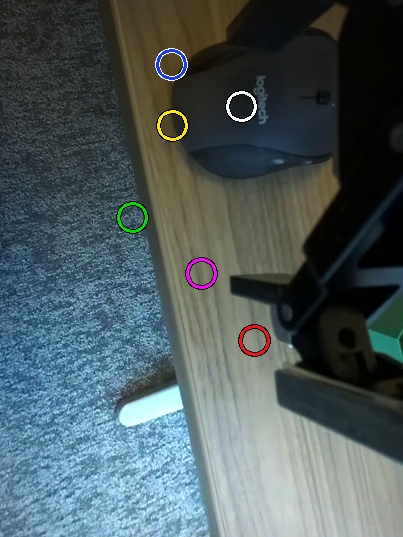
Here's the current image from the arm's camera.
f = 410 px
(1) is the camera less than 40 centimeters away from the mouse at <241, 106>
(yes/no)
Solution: yes
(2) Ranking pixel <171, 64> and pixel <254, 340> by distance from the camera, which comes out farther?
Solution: pixel <254, 340>
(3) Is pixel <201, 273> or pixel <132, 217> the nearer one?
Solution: pixel <201, 273>
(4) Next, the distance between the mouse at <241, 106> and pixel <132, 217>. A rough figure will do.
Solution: 82 centimeters
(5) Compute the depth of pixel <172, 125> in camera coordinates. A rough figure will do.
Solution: 20 centimeters
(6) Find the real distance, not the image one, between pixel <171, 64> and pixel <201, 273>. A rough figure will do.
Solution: 11 centimeters
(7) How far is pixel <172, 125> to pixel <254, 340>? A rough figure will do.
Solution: 13 centimeters
